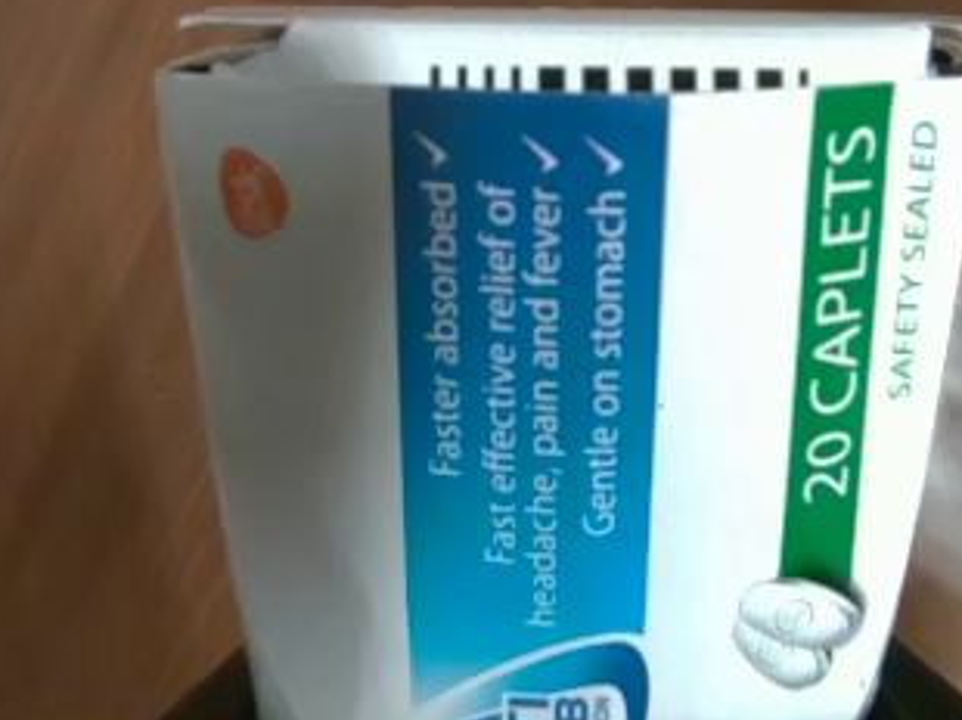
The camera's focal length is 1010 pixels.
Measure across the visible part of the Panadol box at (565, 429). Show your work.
True span ≈ 4.7 cm
Opposite edges: (212, 429), (932, 429)
Span in the image = 932 - 212 = 720 px
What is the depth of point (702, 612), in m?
0.065
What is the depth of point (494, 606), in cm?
6.4
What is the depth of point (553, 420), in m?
0.060
